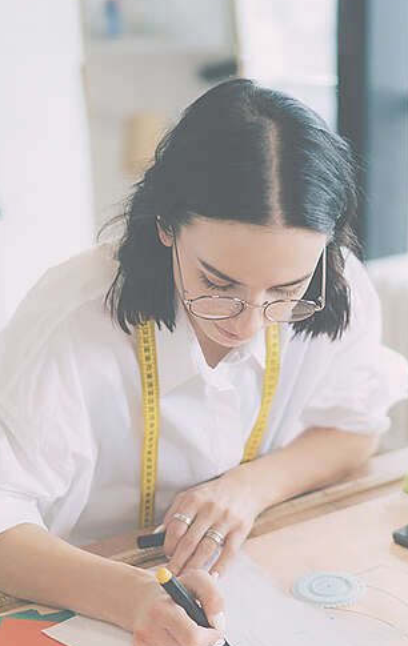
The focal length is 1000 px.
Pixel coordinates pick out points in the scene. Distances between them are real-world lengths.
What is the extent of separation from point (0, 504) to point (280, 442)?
21.4 inches

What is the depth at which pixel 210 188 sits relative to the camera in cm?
117

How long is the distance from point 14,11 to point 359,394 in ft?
5.53

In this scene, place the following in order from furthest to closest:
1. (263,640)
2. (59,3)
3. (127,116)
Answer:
(127,116) > (59,3) > (263,640)

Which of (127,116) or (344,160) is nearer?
(344,160)

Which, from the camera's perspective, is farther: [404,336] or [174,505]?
[404,336]

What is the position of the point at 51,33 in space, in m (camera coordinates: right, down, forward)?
(-0.42, -0.79, 2.84)

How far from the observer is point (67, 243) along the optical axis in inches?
118

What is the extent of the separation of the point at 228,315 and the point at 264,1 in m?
2.94

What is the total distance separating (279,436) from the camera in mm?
1611

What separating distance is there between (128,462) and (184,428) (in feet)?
0.32

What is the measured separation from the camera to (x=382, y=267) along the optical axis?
3.33 metres

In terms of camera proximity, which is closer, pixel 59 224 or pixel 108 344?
pixel 108 344

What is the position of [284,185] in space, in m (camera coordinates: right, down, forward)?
(0.09, -0.16, 1.15)

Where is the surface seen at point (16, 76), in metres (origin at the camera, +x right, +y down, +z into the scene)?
(-0.51, -0.67, 2.80)

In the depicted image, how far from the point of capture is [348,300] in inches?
57.8

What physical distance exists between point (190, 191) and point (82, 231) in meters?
1.87

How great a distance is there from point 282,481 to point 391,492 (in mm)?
163

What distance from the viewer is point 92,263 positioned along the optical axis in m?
1.38

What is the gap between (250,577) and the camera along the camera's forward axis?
1212 mm

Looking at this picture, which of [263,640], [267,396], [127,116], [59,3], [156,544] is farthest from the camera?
[127,116]

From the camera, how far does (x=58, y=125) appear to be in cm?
290

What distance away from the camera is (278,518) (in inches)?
53.9
